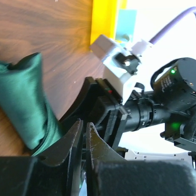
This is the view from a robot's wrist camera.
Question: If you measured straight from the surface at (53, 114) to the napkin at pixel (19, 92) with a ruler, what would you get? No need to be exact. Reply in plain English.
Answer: The vector from the surface at (53, 114) to the napkin at pixel (19, 92) has a length of 62 mm.

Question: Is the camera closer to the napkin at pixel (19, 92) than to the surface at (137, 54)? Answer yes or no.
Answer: Yes.

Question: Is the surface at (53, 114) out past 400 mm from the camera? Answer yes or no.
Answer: No.

